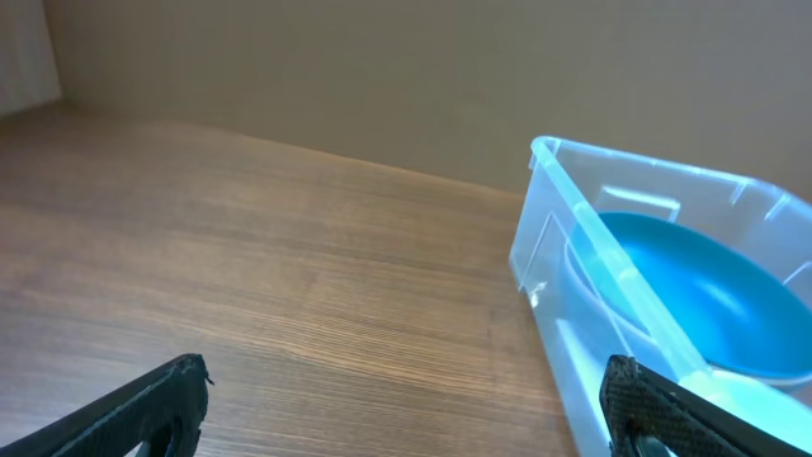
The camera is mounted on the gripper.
**Question:** Looking at the image, how far left or right of the fingertips is the container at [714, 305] (cm)? Format: JSON Count right as positive.
**Answer:** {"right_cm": 29.7}

**Question:** The blue bowl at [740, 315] sideways from the fingers: how far (cm)? Format: JSON Count right as positive.
**Answer:** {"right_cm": 30.8}

**Question:** Along the line the hand is pointing, how far ahead of the fingertips does the container lie (cm)? Format: JSON
**Answer:** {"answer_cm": 25.1}

**Question:** Along the approach direction, how far must the gripper still advance to reach the blue bowl (cm)? Format: JSON
**Answer:** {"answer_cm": 23.4}

